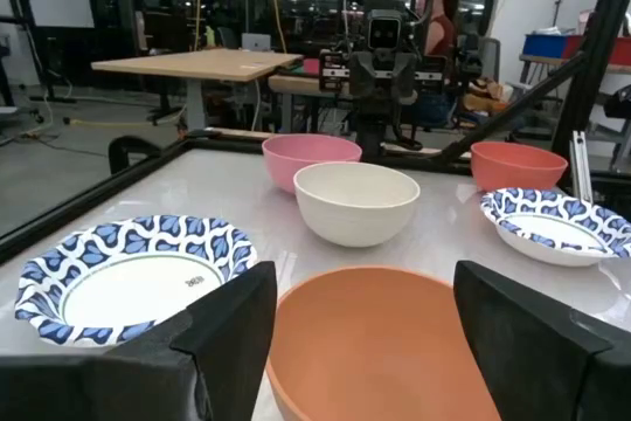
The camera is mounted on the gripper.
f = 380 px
To center on the orange bowl located at <386, 340>, the arm must translate right.
Measured along the approach axis, the fingertips are short of the orange bowl located at <386, 340> by 14.2 cm.
